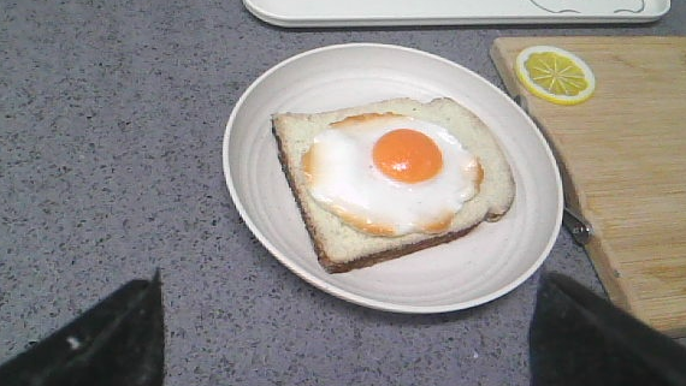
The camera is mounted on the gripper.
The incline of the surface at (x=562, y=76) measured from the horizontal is 4°.
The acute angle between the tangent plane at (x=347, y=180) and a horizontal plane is 7°.
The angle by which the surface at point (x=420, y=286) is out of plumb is 75°.
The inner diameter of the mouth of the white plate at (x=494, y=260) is 7 inches.
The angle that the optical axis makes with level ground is 52°.
